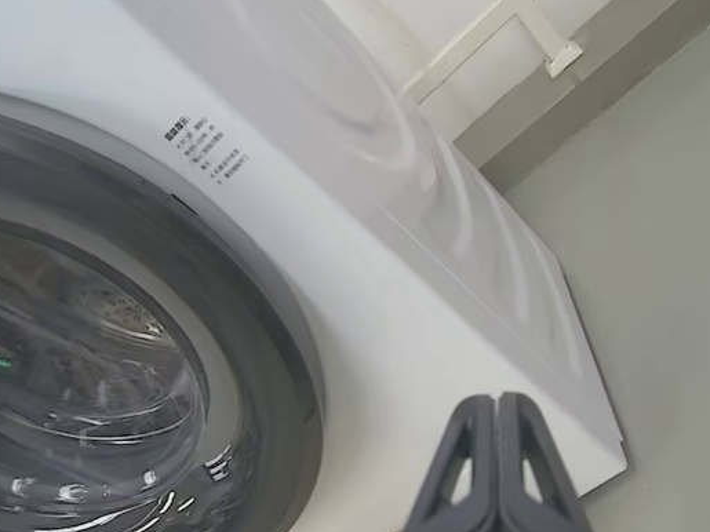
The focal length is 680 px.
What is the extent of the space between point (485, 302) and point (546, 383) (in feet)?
0.271

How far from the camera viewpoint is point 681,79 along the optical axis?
1007 mm

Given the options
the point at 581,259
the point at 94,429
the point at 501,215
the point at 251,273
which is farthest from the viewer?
the point at 581,259

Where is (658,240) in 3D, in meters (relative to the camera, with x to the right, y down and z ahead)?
(0.368, -0.033, 0.785)

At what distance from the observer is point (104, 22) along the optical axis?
0.409 meters

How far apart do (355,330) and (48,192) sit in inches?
8.29

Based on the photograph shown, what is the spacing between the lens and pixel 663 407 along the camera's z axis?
61.0cm

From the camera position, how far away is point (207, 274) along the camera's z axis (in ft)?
1.464

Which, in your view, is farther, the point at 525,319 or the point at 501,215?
the point at 501,215

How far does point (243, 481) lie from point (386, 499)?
13.2 cm

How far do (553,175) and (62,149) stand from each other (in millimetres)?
882

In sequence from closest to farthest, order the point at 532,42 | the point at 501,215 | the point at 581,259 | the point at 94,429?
the point at 94,429 < the point at 501,215 < the point at 581,259 < the point at 532,42

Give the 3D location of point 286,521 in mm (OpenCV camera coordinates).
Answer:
(-55, 208, 560)

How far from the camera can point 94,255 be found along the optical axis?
46.3 cm

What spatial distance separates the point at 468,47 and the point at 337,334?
0.750m

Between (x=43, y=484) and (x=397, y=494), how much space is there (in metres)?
0.313

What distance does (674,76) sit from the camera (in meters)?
1.027

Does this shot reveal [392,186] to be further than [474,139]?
No

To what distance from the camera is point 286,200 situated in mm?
454

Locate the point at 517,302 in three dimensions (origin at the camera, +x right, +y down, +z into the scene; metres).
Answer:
(0.145, 0.032, 0.594)

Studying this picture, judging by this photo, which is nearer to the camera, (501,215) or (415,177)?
(415,177)

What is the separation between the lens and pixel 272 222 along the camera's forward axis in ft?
1.519

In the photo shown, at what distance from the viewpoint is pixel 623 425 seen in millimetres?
635
